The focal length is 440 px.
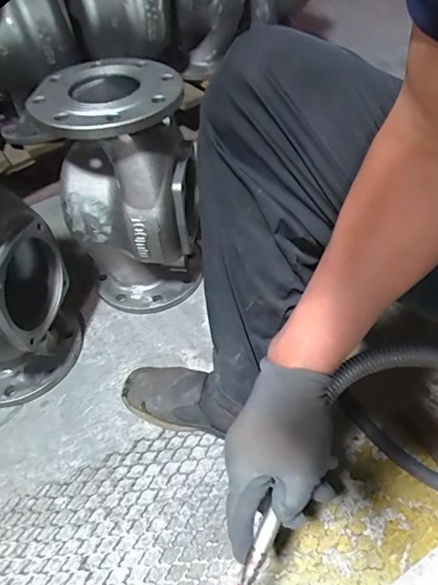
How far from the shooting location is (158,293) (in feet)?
2.695

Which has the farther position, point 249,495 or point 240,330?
point 240,330

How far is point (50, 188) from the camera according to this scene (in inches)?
42.16

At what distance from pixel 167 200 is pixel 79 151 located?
0.522ft

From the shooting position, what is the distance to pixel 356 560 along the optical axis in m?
0.532

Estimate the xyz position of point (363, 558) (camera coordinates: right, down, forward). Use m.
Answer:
(0.175, 0.322, 0.533)

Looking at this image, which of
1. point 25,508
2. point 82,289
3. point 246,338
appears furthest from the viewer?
point 82,289

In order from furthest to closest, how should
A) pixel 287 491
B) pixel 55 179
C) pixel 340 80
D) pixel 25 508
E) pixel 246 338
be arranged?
1. pixel 55 179
2. pixel 25 508
3. pixel 246 338
4. pixel 340 80
5. pixel 287 491

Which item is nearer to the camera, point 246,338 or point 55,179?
point 246,338

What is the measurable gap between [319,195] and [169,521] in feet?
1.464

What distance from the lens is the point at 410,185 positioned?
0.319 m

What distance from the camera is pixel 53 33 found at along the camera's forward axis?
2.503 feet

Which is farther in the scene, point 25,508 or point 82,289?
point 82,289

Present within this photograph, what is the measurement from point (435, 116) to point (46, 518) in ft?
2.030

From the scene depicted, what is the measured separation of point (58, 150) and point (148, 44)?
1.007ft

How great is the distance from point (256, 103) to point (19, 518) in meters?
0.578

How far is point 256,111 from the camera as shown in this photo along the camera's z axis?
0.406 m

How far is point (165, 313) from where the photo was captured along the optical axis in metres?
0.815

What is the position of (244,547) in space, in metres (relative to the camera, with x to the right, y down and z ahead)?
(0.022, 0.218, 0.375)

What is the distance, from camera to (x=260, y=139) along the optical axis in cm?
41.7

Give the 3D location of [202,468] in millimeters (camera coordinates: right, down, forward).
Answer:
(-23, 246, 616)

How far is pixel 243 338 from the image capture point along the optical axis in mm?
534

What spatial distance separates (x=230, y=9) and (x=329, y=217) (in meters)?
0.887
